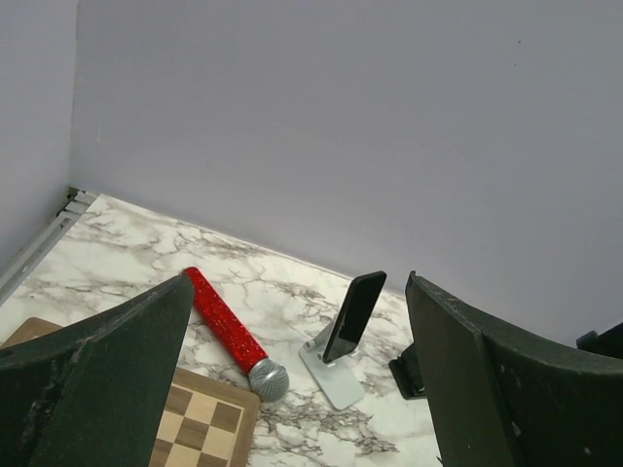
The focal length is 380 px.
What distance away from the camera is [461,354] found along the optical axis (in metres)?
0.095

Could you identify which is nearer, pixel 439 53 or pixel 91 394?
pixel 91 394

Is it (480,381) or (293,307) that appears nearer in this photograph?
(480,381)

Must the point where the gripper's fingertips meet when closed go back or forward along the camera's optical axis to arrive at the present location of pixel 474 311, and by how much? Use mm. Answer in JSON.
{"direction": "back", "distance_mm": 45}

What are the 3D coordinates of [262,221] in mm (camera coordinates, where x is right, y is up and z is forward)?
(-98, 32, 722)

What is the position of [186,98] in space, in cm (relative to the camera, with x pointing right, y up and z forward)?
(-19.7, 21.6, 58.6)

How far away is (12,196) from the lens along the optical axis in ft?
1.632

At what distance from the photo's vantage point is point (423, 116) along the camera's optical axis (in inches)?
23.54

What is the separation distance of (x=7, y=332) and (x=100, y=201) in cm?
27.8

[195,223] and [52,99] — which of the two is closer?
[52,99]

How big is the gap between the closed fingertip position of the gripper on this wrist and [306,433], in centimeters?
42.6

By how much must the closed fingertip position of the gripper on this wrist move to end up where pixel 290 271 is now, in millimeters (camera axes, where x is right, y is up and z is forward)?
(-39, -46, 581)

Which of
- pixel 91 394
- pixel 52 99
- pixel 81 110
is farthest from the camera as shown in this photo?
pixel 81 110

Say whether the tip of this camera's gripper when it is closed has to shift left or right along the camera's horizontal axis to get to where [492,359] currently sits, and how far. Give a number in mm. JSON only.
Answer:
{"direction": "right", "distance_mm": 44}

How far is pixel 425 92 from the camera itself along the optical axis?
577 millimetres

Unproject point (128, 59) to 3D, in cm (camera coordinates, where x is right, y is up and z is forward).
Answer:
(-27.1, 26.1, 55.1)

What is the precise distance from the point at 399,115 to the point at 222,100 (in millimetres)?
277

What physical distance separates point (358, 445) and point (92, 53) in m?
0.672

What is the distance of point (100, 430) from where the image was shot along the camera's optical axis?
0.087 m

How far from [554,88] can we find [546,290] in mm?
451

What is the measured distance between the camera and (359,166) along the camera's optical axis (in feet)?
2.142

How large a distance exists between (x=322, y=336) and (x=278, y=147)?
31.3 cm

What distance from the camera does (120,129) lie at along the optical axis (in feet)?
2.017

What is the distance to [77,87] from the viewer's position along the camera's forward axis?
1.878 ft

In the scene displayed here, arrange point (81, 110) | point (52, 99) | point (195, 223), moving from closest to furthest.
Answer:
point (52, 99) < point (81, 110) < point (195, 223)

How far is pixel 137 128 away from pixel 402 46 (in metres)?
0.430

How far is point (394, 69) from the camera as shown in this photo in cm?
55.8
